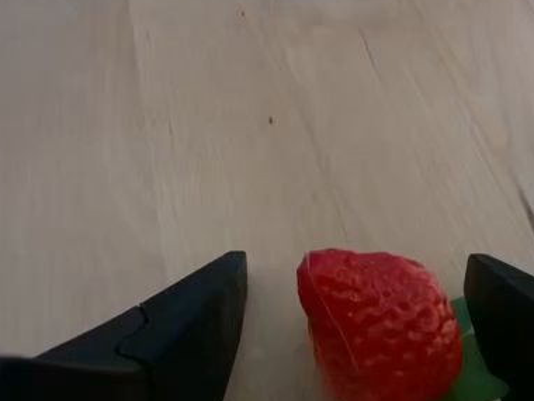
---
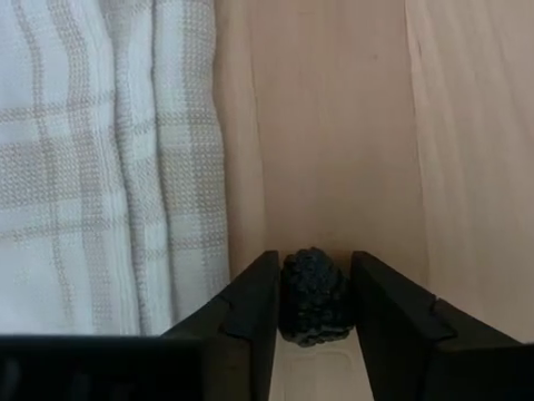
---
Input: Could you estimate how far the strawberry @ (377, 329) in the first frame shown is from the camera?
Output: around 3.2 in
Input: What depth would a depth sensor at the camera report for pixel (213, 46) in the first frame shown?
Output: around 5.9 in
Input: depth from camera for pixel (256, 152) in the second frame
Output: around 3.8 in
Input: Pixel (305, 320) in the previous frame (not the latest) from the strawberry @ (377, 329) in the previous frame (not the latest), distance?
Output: around 1.2 in
